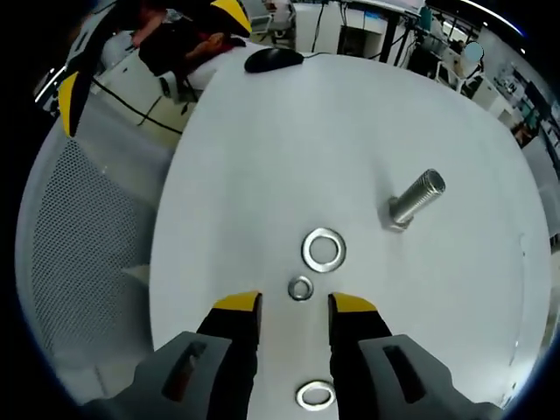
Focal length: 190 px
Depth reading at the larger silver steel washer at [324, 249]?
A. 21.3 in
B. 10.8 in
C. 5.4 in
D. 42.2 in
Answer: C. 5.4 in
Tell me whether the white tabletop at [262, 157] is closer to the camera than the grey threaded steel bolt at [416, 199].
A. Yes
B. No
Answer: B. No
Estimate the true distance between the small silver steel washer at [301, 289] and the grey threaded steel bolt at [416, 199].
A. 2.3 in
B. 12.6 in
C. 7.2 in
D. 4.1 in
Answer: D. 4.1 in
Estimate how far from the lens the small silver steel washer at [301, 289] is.
A. 18.0 in
B. 5.0 in
C. 11.8 in
D. 7.7 in
Answer: B. 5.0 in
